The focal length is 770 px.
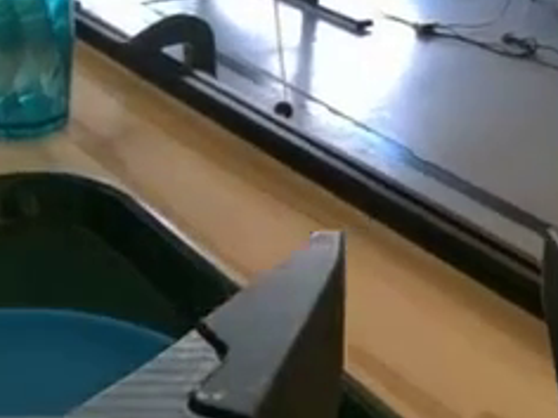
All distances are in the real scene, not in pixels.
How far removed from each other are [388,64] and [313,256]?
285.3 centimetres

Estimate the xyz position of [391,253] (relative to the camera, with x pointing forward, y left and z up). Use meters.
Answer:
(0.442, -0.065, -0.025)

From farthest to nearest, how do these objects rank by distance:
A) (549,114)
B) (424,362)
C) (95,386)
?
1. (549,114)
2. (424,362)
3. (95,386)

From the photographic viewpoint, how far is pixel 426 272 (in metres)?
0.427

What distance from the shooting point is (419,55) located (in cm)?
295.0

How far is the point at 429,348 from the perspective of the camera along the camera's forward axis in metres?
0.376

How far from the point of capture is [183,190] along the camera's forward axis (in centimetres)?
49.3

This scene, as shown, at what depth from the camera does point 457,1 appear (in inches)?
139.52

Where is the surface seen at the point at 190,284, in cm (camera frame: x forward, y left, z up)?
(39.6, 4.2, -3.6)

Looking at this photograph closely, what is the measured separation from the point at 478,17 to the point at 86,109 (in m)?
3.071

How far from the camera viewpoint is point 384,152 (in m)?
2.269

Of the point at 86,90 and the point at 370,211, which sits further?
the point at 86,90

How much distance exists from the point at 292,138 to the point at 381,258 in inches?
4.88

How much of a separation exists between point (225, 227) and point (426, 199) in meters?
0.119

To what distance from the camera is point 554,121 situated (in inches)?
98.67

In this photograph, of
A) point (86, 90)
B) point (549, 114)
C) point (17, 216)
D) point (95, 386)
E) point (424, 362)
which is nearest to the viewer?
point (95, 386)

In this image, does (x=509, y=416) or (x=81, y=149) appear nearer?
(x=509, y=416)

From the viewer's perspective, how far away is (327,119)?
2439mm

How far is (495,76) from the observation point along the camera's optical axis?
2821 mm

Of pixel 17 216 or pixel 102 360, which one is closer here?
pixel 102 360

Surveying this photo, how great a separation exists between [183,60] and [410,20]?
2.795m

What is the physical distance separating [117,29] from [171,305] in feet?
1.178

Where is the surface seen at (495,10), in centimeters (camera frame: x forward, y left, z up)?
(347.4, -101.9, 93.2)
